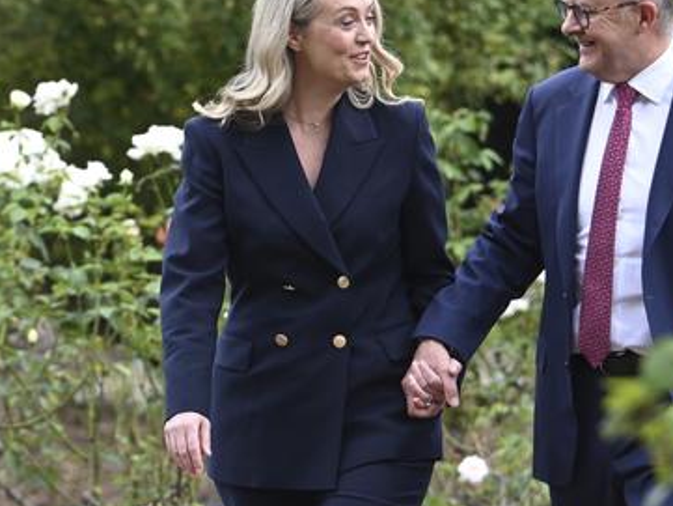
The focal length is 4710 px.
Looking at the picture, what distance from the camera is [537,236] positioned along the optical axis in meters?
8.64

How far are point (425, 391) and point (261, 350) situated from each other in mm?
358

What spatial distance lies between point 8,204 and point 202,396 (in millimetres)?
3699

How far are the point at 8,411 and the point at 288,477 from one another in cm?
392

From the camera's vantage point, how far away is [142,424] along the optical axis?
13.9 metres

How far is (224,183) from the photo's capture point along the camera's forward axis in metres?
8.55

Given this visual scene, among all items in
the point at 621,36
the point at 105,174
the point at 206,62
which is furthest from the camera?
the point at 206,62

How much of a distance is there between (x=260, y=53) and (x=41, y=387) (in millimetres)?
3967

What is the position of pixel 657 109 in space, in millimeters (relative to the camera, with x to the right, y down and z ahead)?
(555, -248, 8145)

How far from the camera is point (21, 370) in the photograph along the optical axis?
12413 millimetres

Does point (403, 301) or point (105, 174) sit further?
point (105, 174)

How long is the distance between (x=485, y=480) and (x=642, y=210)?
4.71m

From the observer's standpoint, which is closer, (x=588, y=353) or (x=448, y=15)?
(x=588, y=353)

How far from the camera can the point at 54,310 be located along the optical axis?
39.4 ft

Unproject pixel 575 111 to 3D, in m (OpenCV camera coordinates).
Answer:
(0.42, -0.25, 8.27)

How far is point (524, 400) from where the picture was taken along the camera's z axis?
507 inches

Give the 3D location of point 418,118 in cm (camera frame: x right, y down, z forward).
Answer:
(15, -25, 872)

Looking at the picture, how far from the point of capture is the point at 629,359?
26.4ft

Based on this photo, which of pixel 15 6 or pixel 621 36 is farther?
pixel 15 6

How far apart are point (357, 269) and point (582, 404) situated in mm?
518

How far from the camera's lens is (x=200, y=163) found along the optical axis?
8.55 m

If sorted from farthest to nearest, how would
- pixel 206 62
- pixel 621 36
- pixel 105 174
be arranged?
pixel 206 62 → pixel 105 174 → pixel 621 36

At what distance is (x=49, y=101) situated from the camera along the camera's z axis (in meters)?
11.9
